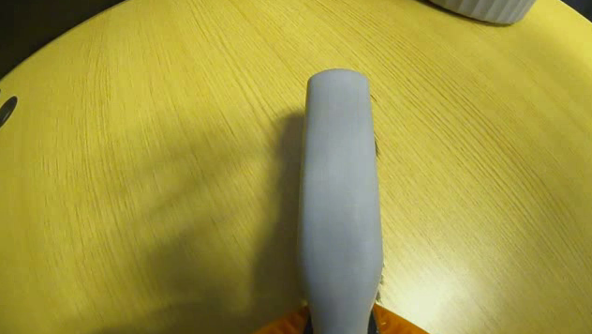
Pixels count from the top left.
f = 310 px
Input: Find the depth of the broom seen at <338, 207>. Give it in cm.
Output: 11.7 centimeters
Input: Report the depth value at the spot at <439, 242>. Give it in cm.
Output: 16.8 centimeters
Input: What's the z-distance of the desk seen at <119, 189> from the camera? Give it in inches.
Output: 7.6 inches
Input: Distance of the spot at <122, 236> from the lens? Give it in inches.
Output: 7.0 inches
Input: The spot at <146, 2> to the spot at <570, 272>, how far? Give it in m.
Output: 0.566 meters
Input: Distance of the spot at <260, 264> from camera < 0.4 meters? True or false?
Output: True
